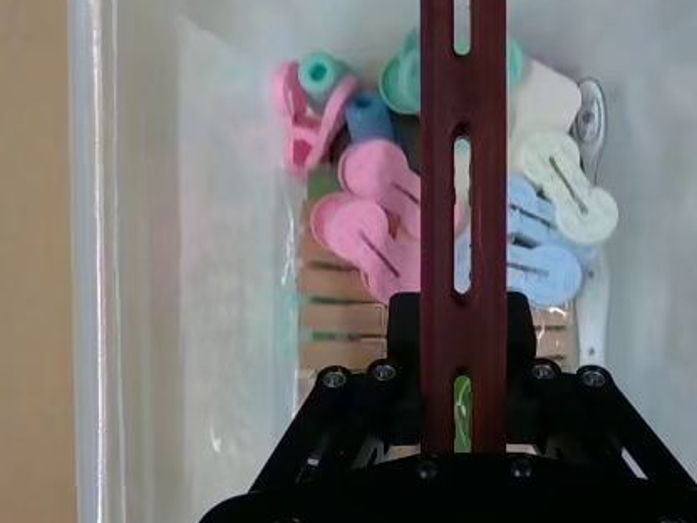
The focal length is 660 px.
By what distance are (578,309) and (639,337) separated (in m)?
0.03

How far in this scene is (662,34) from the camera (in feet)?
0.87

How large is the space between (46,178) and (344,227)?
0.675ft

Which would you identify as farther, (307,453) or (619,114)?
(619,114)

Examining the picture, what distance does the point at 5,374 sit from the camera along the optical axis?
0.41 m

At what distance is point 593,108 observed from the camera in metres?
0.29

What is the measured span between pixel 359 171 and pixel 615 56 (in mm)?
129

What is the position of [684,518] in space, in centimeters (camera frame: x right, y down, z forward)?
(5.8, 4.4, 10.9)

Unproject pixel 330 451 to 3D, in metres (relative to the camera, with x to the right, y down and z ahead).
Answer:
(-0.003, 0.040, 0.141)

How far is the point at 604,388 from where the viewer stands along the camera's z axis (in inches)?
5.68

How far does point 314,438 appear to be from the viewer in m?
0.14

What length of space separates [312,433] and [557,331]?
0.20 meters

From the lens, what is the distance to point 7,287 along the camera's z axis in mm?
407

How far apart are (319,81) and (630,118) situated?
14.5cm

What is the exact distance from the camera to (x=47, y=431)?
41.5 centimetres

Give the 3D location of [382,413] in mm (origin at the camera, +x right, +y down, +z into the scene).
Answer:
(8, 34, 146)

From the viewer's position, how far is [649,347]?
304mm

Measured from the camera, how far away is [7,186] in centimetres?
39.8

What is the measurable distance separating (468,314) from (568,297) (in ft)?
0.56
